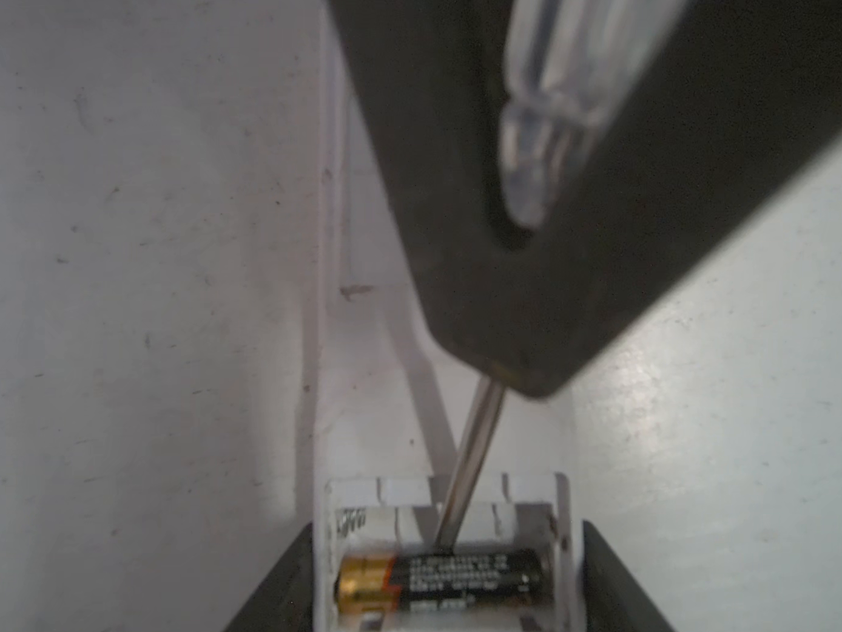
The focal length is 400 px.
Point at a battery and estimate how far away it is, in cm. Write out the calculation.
Position in the image: (416, 583)
Edges: (335, 585), (546, 576)
Size in pixels = √((546 - 335)² + (585 - 576)²) = 211 px
Physical size ≈ 3.9 cm
Distance from the camera = focal length × physical size / size in pixels = 400 × 3.9 / 211 = 7.4 cm
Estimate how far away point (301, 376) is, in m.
0.101
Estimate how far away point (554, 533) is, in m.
0.079
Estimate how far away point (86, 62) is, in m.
0.108
